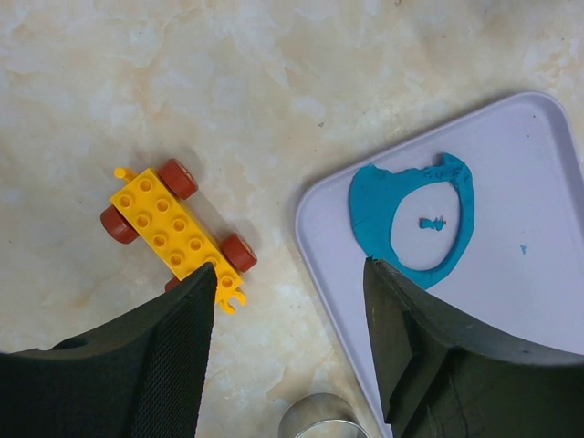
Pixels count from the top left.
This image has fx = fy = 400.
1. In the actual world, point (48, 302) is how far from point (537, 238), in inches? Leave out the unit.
14.7
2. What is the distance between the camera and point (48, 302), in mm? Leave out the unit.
278
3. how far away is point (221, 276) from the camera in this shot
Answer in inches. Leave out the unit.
10.3
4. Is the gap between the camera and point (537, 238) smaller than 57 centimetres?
yep
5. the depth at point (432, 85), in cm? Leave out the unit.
28.6
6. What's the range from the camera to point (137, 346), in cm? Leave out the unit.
7.2
